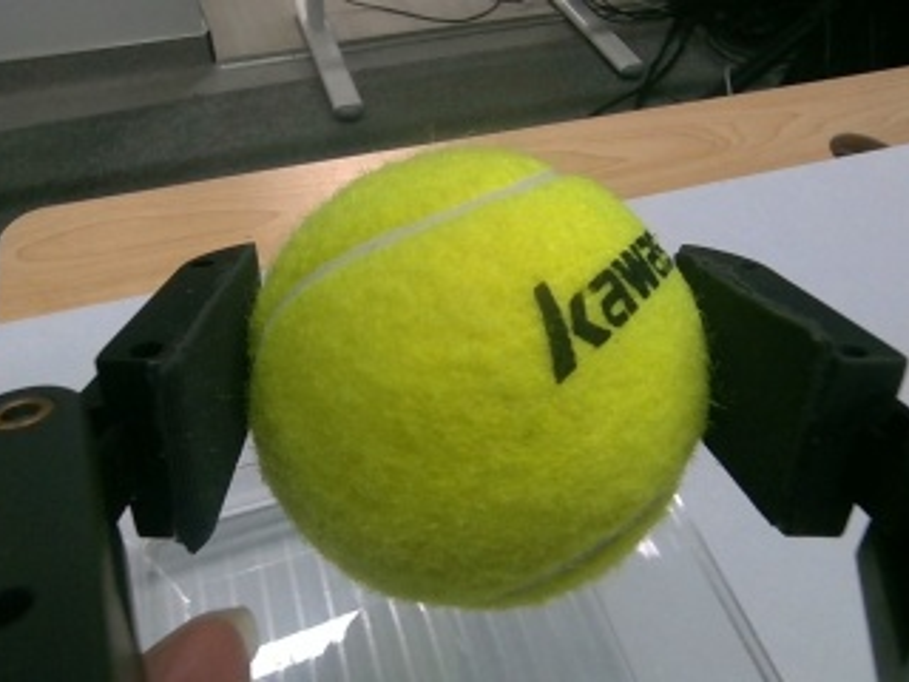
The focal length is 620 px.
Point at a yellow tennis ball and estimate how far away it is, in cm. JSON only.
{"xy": [478, 376], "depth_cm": 7.6}
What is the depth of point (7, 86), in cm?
149.7
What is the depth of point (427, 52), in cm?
173.2
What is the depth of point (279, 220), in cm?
35.7
